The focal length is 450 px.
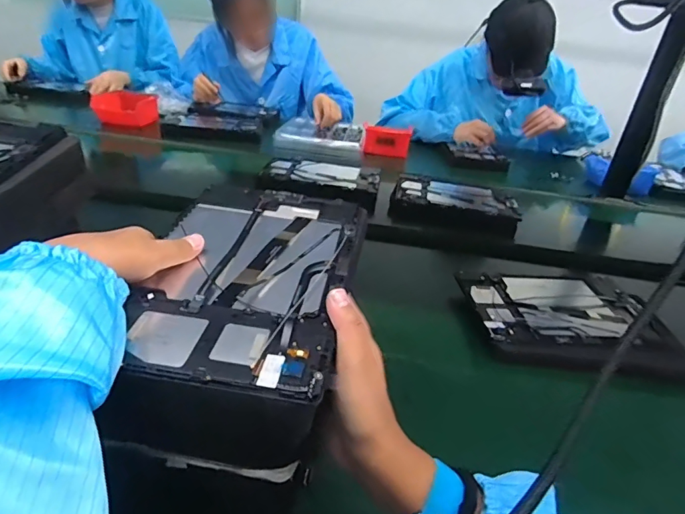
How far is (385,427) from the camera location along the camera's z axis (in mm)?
260

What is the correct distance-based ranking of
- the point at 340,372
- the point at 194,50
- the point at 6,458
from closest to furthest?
1. the point at 6,458
2. the point at 340,372
3. the point at 194,50

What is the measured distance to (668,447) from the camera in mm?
415

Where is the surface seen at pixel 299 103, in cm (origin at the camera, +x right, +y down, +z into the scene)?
(-14.0, -49.6, 144.9)

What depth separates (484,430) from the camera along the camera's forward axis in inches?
18.21

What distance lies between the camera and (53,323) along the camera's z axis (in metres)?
0.20

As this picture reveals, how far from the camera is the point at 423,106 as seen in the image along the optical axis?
4.295 ft

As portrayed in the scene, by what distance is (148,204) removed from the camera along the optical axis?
2.692 feet

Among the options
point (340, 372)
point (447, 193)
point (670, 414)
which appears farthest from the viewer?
point (447, 193)

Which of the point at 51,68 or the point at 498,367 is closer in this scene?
the point at 498,367

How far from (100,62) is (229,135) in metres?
0.72

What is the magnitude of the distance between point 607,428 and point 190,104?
1.26 metres

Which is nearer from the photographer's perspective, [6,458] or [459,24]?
[6,458]

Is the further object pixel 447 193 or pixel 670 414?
pixel 447 193

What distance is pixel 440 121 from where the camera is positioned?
124.1 centimetres

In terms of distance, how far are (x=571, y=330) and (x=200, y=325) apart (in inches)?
18.42

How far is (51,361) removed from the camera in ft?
0.60

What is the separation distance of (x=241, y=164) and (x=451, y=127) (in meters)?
0.58

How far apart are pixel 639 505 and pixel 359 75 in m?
2.11

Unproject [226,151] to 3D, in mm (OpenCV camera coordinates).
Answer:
(-294, -268, 1134)

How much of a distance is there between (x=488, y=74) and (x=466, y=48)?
5.40 inches

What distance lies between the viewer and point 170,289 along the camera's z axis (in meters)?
0.31

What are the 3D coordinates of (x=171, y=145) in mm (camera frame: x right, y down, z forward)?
(-432, -283, 1134)
